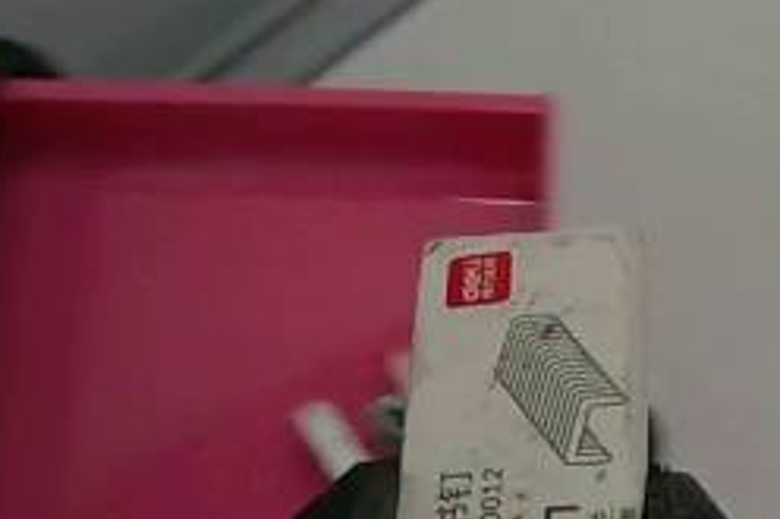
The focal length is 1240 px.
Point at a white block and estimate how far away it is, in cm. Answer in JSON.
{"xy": [529, 423], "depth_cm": 14.3}
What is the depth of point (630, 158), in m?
0.432
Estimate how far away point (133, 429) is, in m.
0.301
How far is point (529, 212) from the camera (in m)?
0.319
